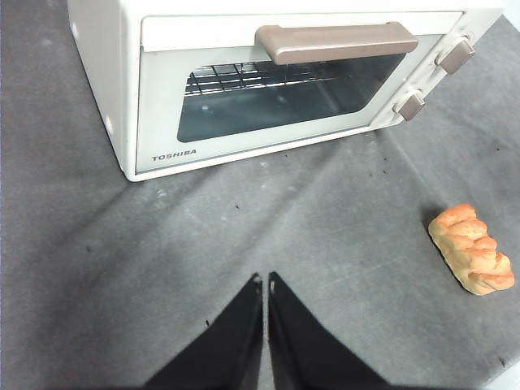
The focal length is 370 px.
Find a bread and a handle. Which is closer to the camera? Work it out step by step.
Bread: at (481, 268), depth ≈ 40.1 cm
Handle: at (302, 44), depth ≈ 24.6 cm
Compare the depths: 24.6 < 40.1
Closer: handle
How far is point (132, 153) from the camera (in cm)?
30.7
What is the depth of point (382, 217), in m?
0.45
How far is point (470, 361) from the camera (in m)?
0.39
